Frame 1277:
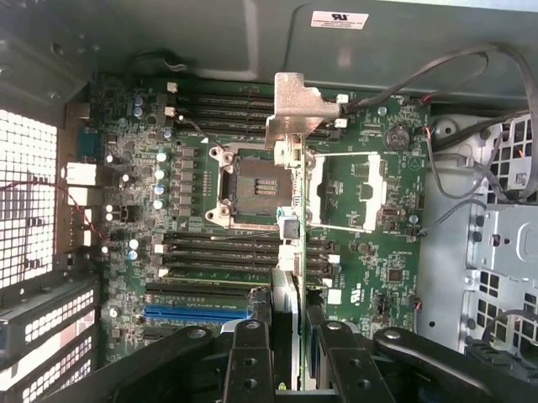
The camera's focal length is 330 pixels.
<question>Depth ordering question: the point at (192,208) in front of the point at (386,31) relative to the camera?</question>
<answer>No.</answer>
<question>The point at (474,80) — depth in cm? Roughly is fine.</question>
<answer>25 centimetres.</answer>
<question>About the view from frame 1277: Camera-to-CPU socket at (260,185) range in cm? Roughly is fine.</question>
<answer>29 centimetres.</answer>
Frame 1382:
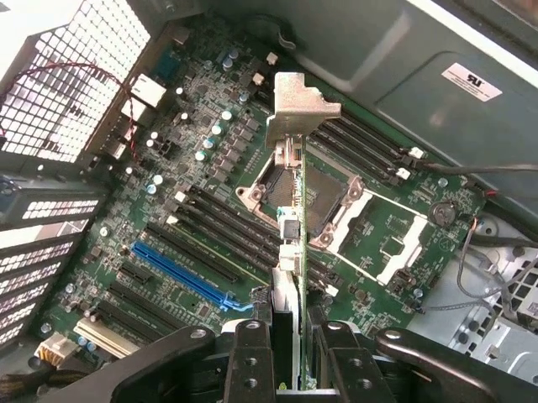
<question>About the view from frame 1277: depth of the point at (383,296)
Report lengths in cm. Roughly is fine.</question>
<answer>30 centimetres.</answer>
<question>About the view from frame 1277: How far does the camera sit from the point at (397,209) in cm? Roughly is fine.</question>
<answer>29 centimetres.</answer>
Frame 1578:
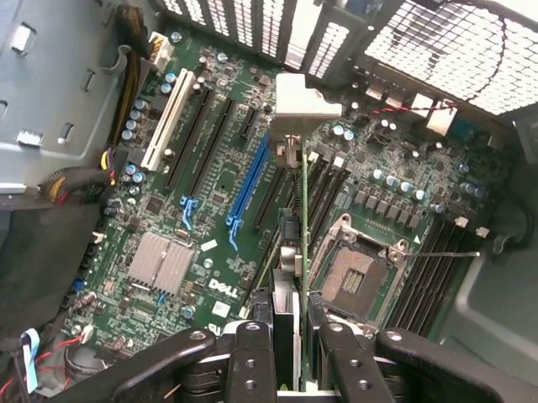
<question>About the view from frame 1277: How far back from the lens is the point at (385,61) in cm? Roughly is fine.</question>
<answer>23 centimetres.</answer>
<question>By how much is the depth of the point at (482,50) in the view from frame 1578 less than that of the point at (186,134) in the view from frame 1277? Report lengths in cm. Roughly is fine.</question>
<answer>10 centimetres.</answer>
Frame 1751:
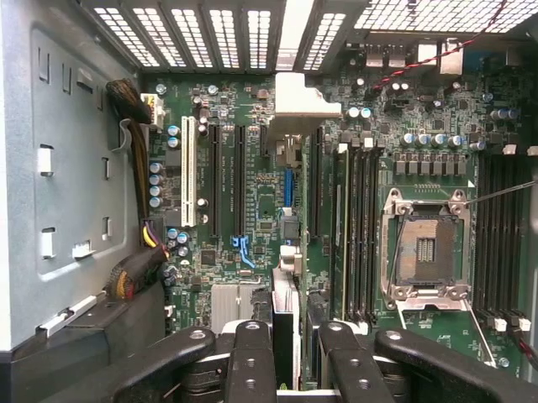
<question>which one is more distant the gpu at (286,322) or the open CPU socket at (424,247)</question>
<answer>The open CPU socket.</answer>
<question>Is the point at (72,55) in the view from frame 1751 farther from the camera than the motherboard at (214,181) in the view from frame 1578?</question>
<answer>No.</answer>
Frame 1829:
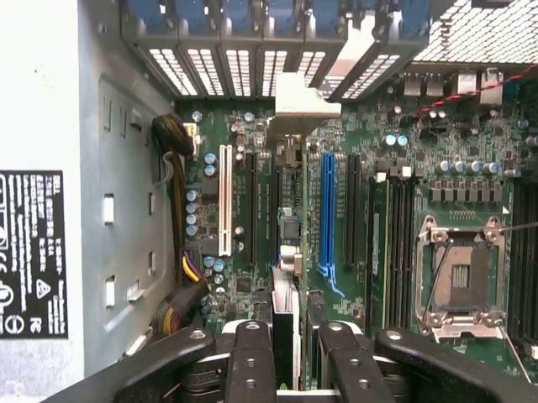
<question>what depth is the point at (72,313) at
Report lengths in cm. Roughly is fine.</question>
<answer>13 centimetres.</answer>
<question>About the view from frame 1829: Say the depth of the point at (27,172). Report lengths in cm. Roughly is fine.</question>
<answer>12 centimetres.</answer>
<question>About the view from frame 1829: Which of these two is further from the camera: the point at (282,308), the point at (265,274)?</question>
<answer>The point at (265,274).</answer>
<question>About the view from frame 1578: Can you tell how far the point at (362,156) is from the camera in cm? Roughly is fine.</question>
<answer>28 centimetres.</answer>
